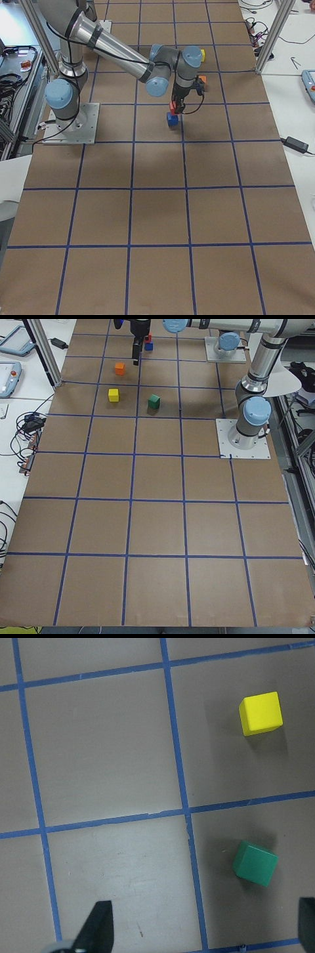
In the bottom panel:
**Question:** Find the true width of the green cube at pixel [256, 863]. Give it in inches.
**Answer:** 2.4 inches

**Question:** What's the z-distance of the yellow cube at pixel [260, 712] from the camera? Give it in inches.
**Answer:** 17.3 inches

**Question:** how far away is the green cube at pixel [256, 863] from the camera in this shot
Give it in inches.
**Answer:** 17.5 inches

